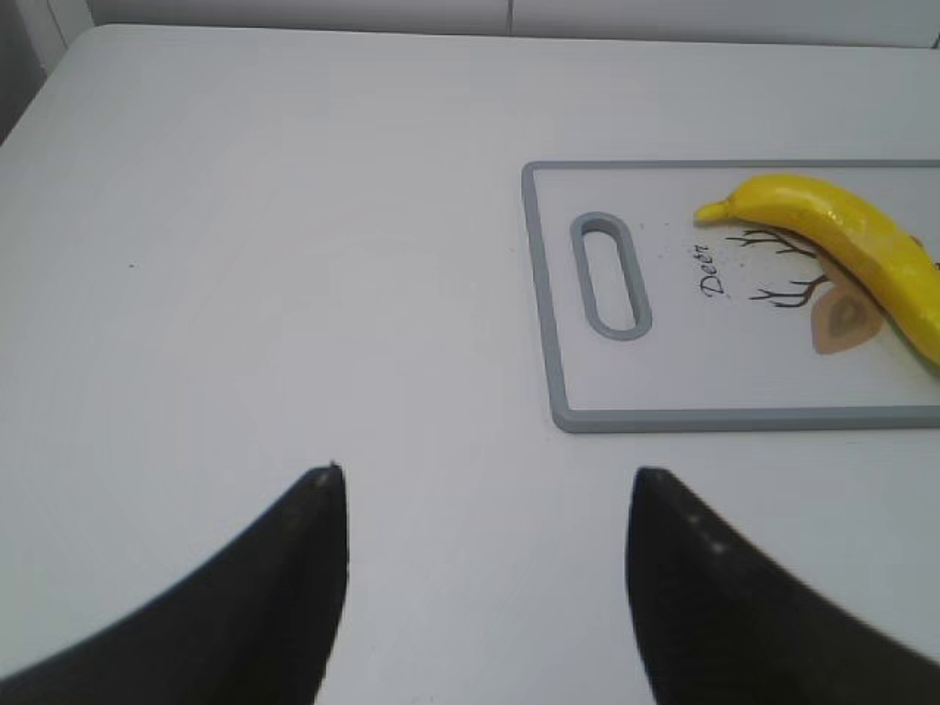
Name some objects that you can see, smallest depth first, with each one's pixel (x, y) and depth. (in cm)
yellow banana: [887, 260]; 43.9 cm
gray cutting board: [652, 320]; 44.1 cm

